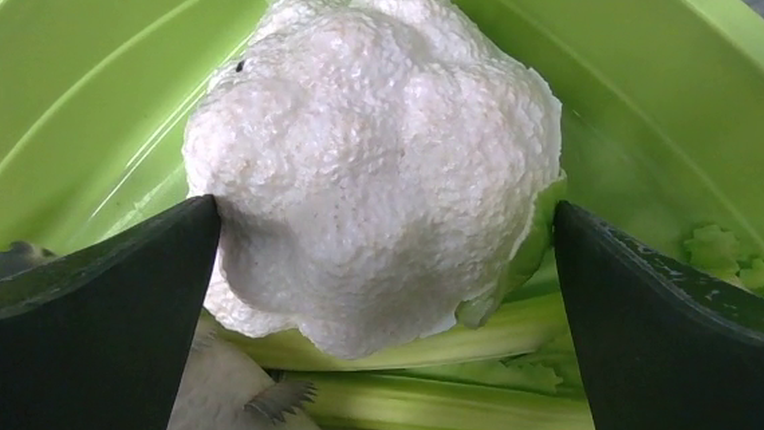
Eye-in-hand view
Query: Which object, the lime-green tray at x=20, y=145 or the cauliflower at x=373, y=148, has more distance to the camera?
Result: The lime-green tray
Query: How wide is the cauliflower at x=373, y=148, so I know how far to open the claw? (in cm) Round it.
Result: 9 cm
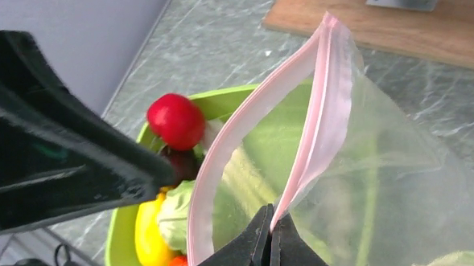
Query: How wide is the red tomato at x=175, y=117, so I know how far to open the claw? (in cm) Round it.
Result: 8 cm
